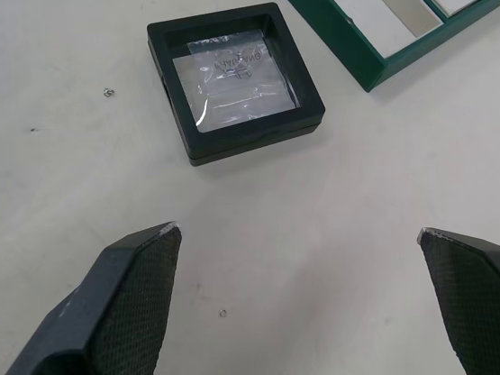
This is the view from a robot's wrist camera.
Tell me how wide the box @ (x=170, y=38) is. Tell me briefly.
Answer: Best guess: 6.8 cm.
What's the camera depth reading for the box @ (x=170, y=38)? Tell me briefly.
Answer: I'd say 16.5 cm.
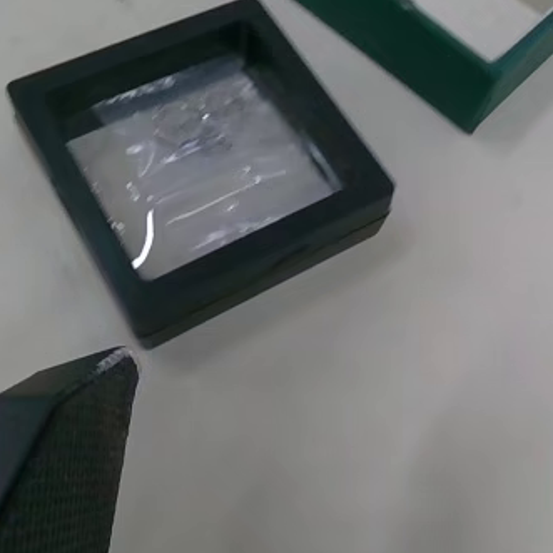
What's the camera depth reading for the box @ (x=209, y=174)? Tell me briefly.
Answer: I'd say 15.8 cm.
